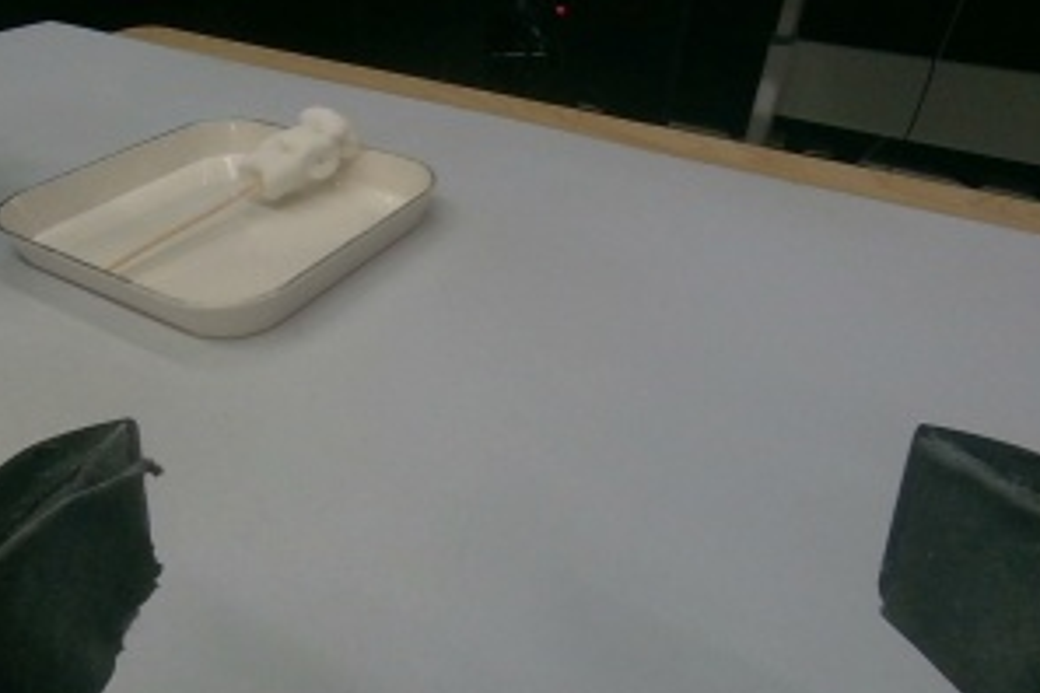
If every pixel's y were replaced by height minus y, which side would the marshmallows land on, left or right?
Left
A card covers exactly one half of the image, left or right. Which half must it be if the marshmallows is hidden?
Left
